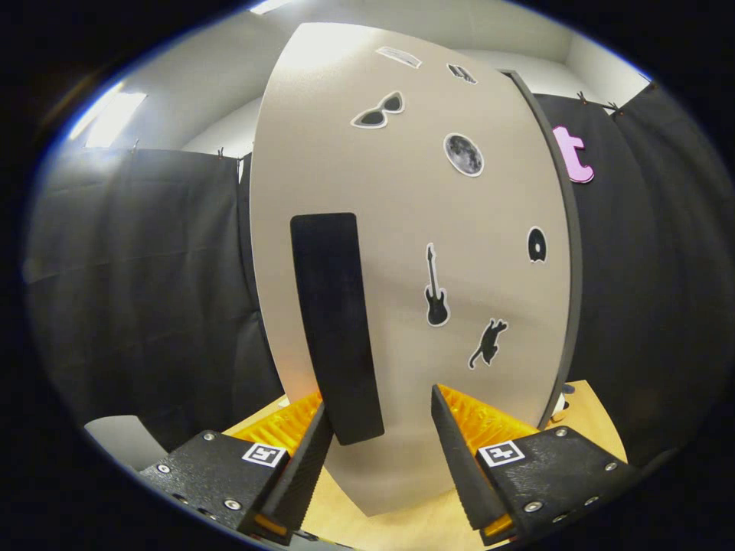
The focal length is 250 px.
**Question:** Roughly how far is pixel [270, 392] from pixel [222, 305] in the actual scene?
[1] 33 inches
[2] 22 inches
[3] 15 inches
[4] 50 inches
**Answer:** [2]

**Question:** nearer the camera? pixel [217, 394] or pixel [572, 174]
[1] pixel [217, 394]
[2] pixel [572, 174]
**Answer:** [2]

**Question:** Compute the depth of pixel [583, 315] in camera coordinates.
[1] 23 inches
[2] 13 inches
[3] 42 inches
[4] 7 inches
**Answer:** [1]

